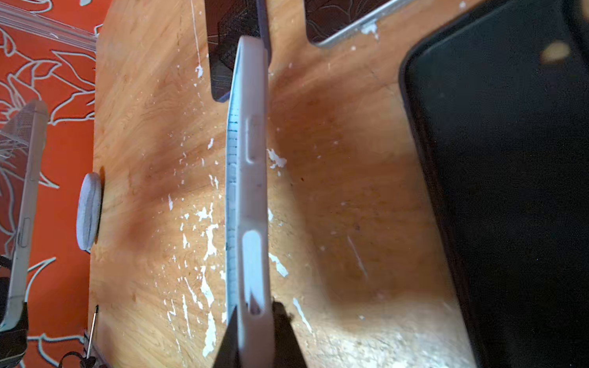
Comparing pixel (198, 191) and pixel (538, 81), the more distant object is pixel (198, 191).
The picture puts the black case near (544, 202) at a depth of 3.7 in.
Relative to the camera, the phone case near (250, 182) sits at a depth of 3.2 in.
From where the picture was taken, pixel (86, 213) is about 19.9 in away.
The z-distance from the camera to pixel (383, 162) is 5.1 in.
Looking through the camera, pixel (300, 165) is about 6.4 in away.
